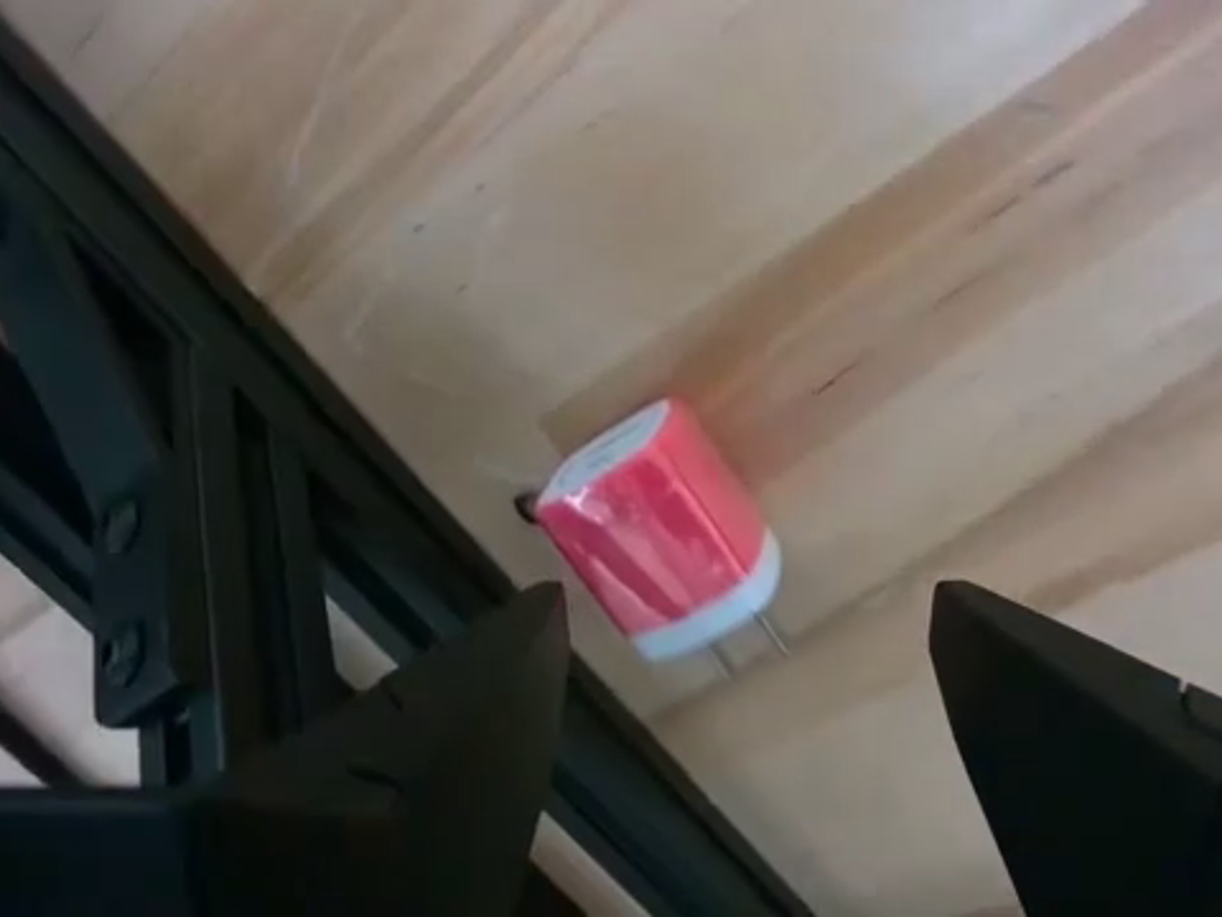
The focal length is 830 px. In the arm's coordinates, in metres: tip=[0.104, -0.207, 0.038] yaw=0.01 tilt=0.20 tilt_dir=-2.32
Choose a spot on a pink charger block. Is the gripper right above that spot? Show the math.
Pink charger block: at (653, 523)
Going straight down, the gripper lands at: (771, 447)
Gap right in the image: about -0.019 m
Gap up in the image: about -0.006 m
Image right, in the arm's axes = (cos(yaw), sin(yaw)) = (cos(0.01), sin(0.01)) = (1.000, 0.010)
Image up, in the arm's axes = (-sin(yaw), cos(yaw)) = (-0.010, 1.000)
Move = gap right * image right + gap up * image up = -0.019 * (1.000, 0.010) + (-0.006) * (-0.010, 1.000) = (-0.019, -0.006) m
New position = tip + move = (0.104, -0.207) + (-0.019, -0.006) = (0.085, -0.213) m
Length of the move = sqrt((-0.019)^2 + (-0.006)^2) = 0.01992 m
Lined up (within 0.02 m)? 0.01992 < 0.02, so yes
